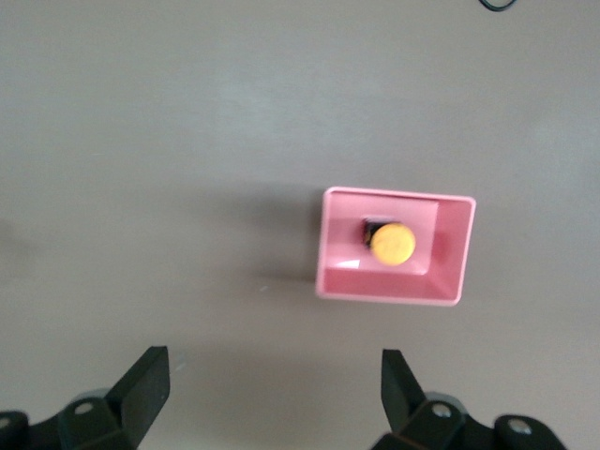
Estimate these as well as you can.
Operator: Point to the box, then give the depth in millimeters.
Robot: (450, 256), 384 mm
